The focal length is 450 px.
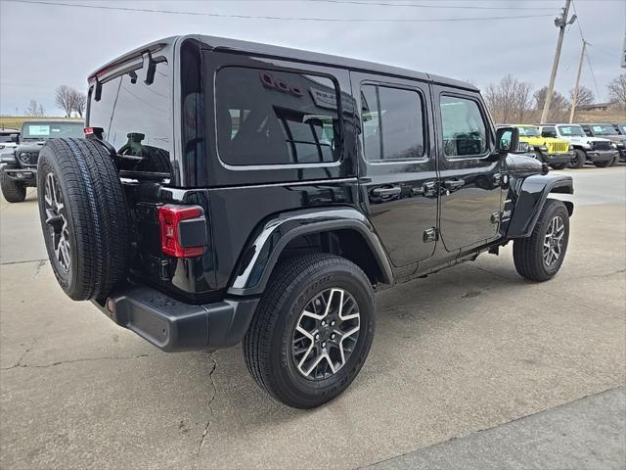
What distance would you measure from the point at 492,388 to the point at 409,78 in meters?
2.08

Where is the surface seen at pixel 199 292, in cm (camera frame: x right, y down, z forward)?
(-53, 27, 211)

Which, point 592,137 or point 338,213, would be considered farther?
point 592,137

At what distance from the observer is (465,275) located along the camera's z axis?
4953 mm

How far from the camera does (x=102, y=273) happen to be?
220cm

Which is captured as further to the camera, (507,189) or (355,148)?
(507,189)

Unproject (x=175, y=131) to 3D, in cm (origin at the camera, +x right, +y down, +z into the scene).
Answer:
(-63, -47, 205)

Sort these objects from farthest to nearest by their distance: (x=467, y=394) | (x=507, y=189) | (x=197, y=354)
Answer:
(x=507, y=189)
(x=197, y=354)
(x=467, y=394)

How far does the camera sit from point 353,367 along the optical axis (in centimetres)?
267

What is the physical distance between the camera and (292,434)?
2.32 m

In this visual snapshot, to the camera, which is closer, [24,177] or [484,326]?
[484,326]

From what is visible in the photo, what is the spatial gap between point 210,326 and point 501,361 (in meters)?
2.01

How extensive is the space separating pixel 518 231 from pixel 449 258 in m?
1.04

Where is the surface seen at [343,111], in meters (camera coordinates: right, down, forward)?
(0.18, -0.72, 2.64)

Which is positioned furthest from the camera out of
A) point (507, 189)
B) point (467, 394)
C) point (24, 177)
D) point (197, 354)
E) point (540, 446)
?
point (24, 177)

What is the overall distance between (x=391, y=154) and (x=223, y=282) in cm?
146

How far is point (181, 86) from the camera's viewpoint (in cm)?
204

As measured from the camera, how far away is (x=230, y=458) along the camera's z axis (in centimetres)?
214

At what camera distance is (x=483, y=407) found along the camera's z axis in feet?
8.23

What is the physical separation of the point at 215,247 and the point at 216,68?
84 cm

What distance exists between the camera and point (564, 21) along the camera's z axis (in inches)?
985

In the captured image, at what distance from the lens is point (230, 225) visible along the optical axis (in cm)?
214

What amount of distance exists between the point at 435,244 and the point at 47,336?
3042 millimetres
